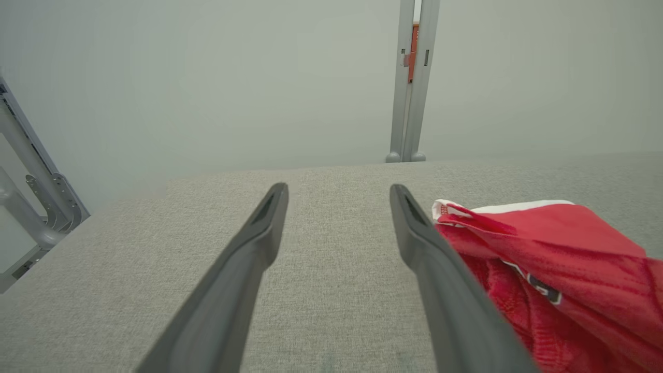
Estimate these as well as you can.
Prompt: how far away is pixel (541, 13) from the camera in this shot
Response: 52.4 cm

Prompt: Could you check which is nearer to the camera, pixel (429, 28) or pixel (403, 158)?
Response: pixel (429, 28)

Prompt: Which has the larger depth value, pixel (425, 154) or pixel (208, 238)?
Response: pixel (425, 154)

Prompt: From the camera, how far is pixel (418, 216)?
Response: 8.9 cm

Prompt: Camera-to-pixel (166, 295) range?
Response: 20.9 cm

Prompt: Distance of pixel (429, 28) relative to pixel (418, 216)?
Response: 59.6 cm

